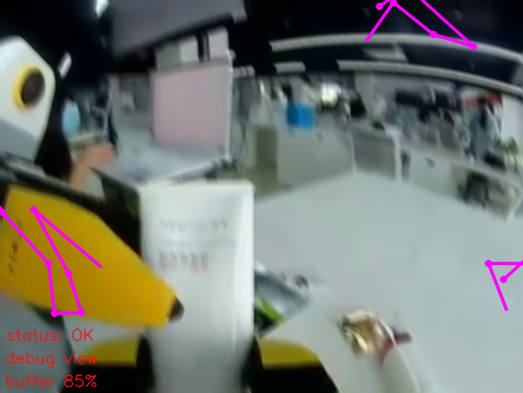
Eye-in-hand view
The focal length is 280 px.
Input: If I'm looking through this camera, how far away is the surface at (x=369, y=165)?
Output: 200.1 centimetres
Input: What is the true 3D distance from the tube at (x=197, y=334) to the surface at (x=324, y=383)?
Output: 4.9 centimetres
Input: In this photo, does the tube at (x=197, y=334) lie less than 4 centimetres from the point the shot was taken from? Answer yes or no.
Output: no
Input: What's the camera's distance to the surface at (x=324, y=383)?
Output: 7.1 centimetres
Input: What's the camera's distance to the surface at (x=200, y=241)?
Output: 9.2 centimetres
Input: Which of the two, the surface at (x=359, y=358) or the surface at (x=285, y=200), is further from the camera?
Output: the surface at (x=285, y=200)
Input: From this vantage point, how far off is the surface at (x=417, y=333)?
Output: 31.1 centimetres
